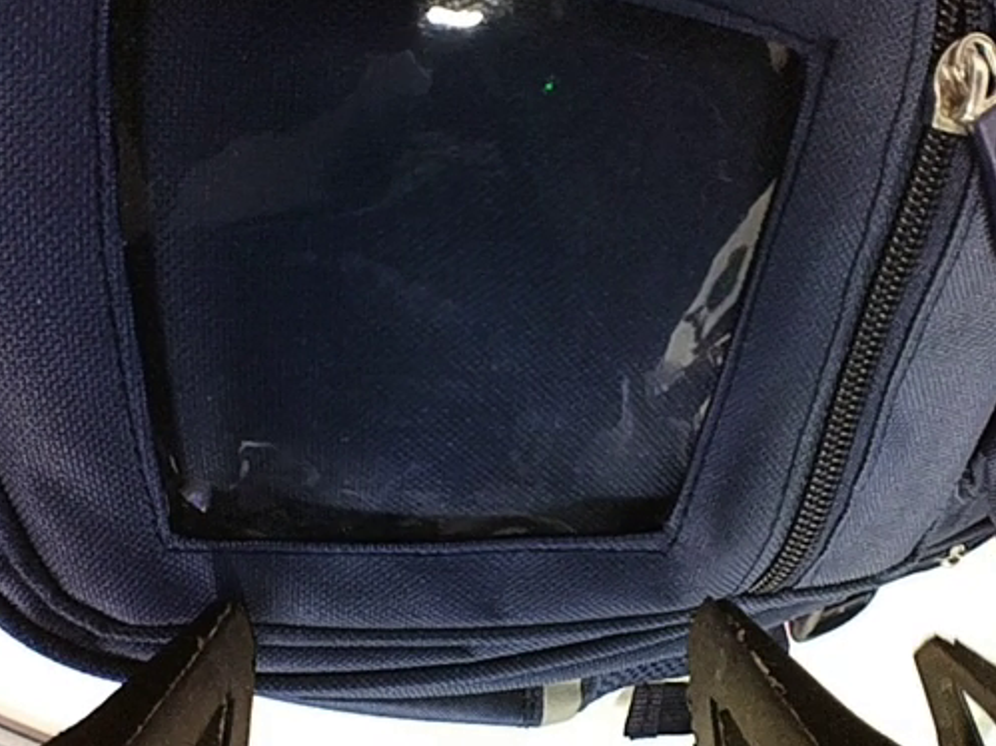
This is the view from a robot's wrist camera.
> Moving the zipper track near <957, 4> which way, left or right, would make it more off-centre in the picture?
right
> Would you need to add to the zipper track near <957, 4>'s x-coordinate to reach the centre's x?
no
